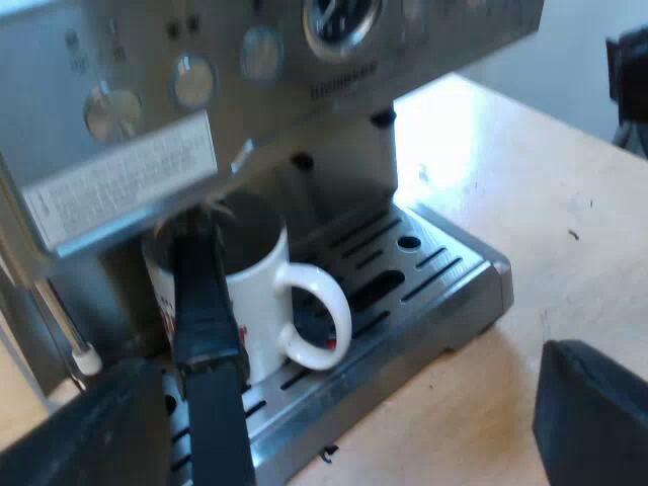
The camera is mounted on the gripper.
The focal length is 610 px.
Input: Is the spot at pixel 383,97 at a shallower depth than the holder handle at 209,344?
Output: No.
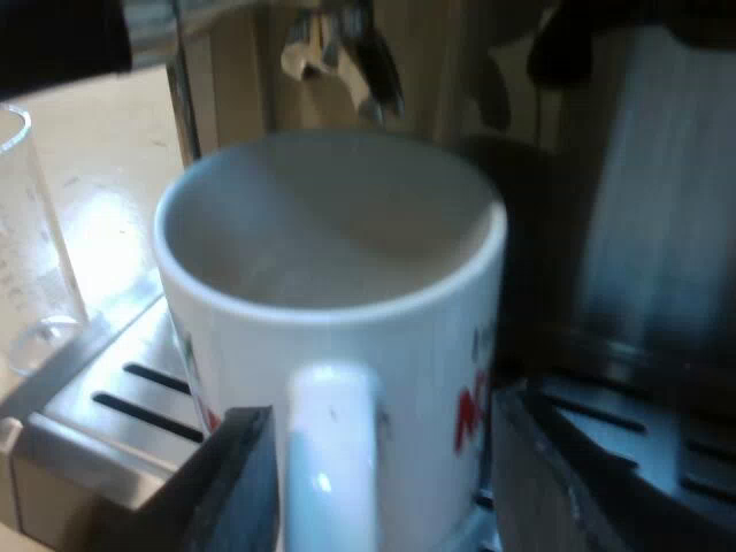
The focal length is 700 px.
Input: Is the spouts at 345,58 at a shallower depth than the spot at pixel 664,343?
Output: Yes.
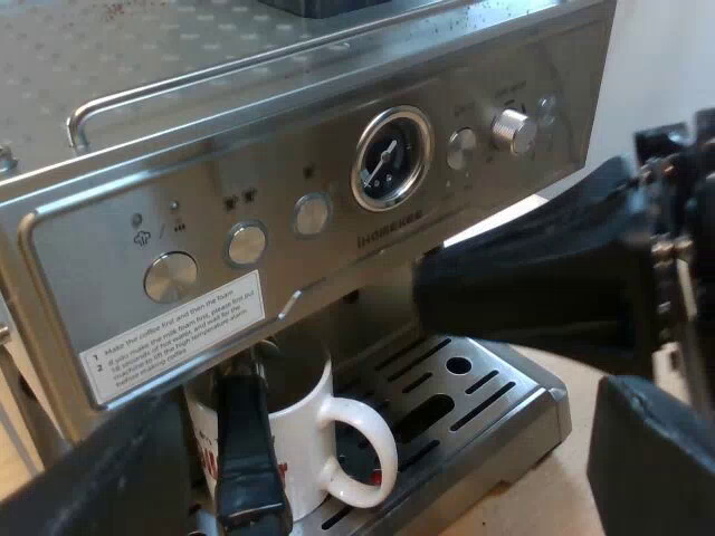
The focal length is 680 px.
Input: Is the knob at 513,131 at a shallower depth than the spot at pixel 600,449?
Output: No.
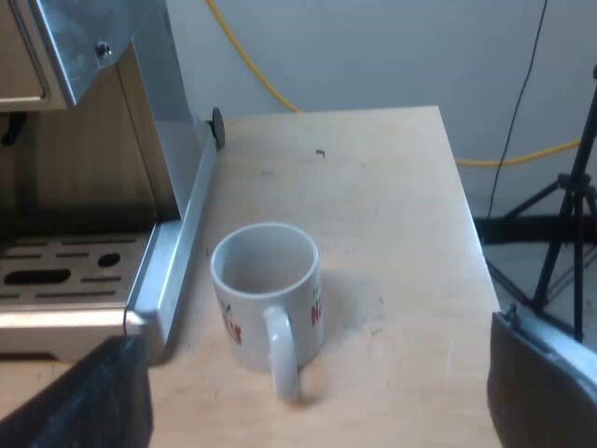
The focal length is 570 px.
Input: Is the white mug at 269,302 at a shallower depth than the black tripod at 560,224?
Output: Yes.
